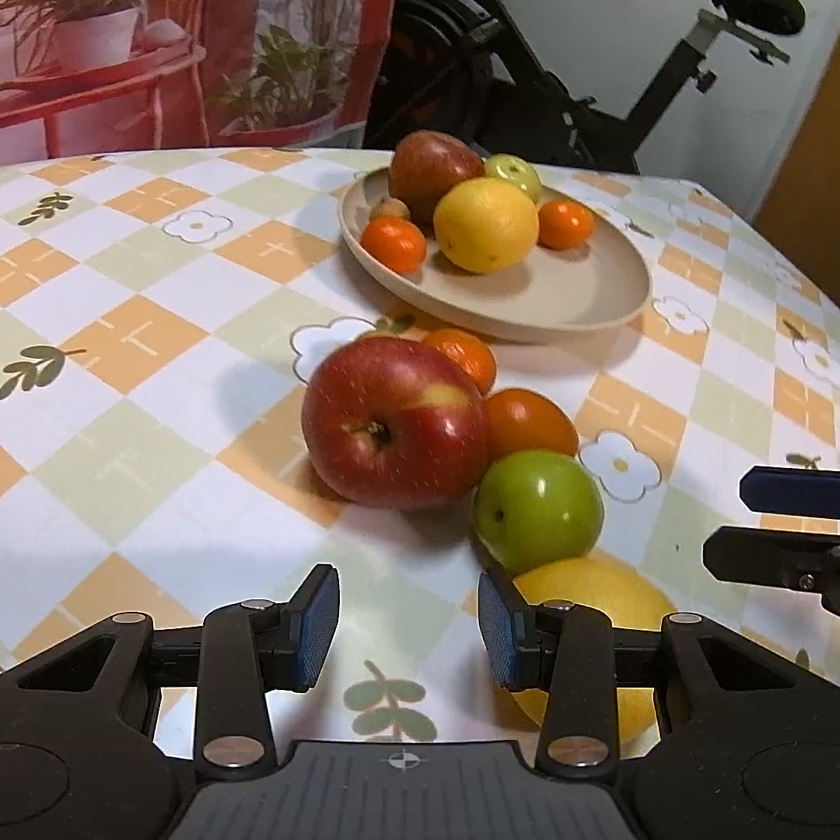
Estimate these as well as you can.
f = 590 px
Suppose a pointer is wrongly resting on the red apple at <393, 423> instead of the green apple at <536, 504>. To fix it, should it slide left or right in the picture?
Right
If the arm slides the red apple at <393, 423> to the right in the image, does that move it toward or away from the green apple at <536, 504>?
Toward
